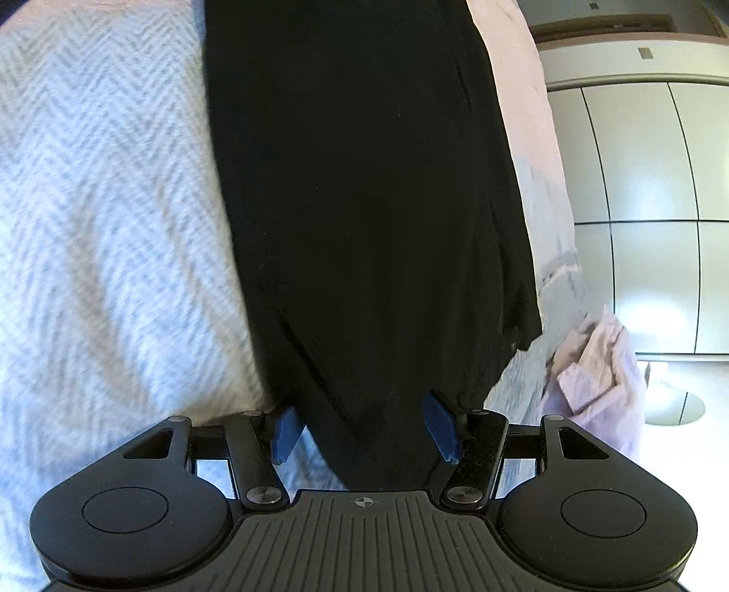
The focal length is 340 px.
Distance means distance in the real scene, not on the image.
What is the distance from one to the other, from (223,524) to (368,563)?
0.03m

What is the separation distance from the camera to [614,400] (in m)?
0.42

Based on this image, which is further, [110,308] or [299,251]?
[299,251]

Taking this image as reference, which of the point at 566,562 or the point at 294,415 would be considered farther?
the point at 294,415

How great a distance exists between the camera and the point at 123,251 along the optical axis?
0.292 feet

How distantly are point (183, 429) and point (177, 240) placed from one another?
64mm

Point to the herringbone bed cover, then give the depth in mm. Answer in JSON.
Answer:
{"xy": [114, 205], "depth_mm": 84}

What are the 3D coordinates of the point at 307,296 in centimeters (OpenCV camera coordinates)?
(-1.9, -0.8, 13.2)

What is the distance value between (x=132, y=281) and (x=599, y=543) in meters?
0.14

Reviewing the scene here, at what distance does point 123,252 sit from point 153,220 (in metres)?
0.01

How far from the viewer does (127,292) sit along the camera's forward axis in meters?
0.09

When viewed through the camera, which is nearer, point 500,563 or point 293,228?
point 500,563

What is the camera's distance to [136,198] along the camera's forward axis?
9.0 centimetres

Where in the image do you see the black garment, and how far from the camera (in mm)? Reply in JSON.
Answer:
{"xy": [365, 205], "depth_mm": 153}

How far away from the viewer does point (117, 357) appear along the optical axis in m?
0.09

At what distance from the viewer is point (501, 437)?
0.08m

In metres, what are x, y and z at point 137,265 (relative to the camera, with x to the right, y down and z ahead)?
(-0.071, -0.017, 0.094)

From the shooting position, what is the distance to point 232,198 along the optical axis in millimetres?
124

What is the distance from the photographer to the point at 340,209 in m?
0.14
